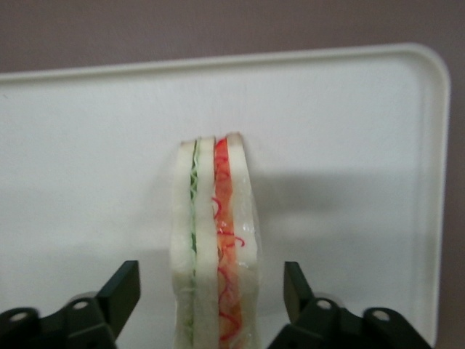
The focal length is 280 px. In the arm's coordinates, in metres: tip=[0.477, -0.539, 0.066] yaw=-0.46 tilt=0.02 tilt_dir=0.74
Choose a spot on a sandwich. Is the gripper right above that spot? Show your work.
Sandwich: pixel (214, 241)
Where the gripper would land: (213, 268)
Offset right in the image: about 0.002 m
Offset up in the image: about 0.020 m
Image right, in the arm's axes = (cos(yaw), sin(yaw)) = (cos(-0.46), sin(-0.46)) = (0.896, -0.444)
Image up, in the arm's axes = (-sin(yaw), cos(yaw)) = (0.444, 0.896)
Move = offset right * image right + offset up * image up = 0.002 * (0.896, -0.444) + 0.020 * (0.444, 0.896) = (0.011, 0.017) m
Goal = tip + move = (0.477, -0.539) + (0.011, 0.017) = (0.488, -0.522) m
Distance to move = sqrt(0.011^2 + 0.017^2) = 0.02025 m
Lined up (within 0.02 m)? 0.02025 >= 0.02, so no
